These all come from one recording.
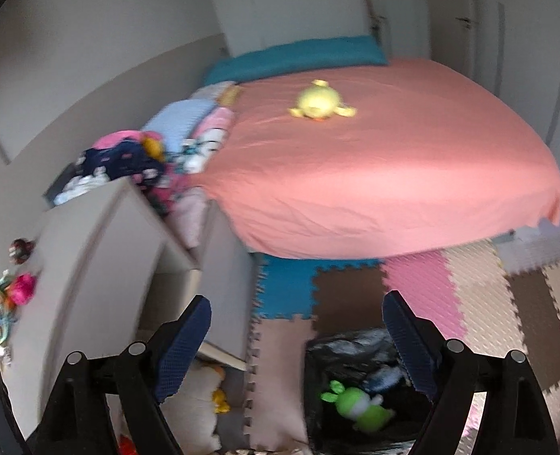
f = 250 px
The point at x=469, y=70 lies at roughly 61.5 in from the camera.
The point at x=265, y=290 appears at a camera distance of 40.9 in.
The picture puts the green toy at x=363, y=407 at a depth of 22.7 in.
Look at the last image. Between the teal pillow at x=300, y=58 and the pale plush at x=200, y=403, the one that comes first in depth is the pale plush.
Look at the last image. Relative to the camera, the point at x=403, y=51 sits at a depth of 96.1 in.
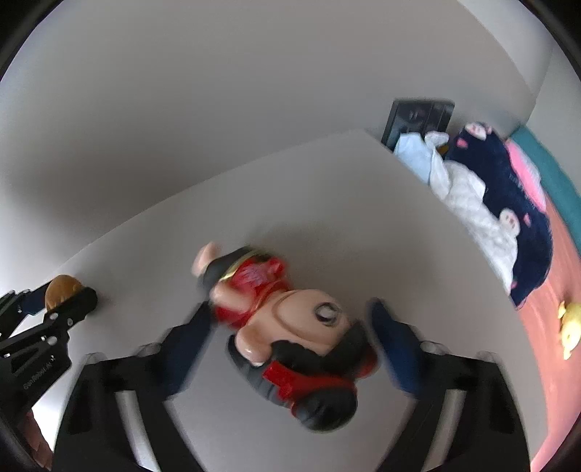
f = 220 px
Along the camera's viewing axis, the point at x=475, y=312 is 4.7 in out.
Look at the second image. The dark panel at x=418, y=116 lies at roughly 9.2 in from the camera.
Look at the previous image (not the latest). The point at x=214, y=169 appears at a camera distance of 33.5 in.
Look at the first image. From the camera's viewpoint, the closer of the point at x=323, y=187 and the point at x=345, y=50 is the point at x=323, y=187.
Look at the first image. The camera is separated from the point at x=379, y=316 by 32.8 in.
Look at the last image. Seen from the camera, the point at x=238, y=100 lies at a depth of 5.7 in.
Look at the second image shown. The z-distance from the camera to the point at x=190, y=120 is 5.4 in.
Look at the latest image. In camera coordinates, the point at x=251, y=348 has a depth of 2.7 in.
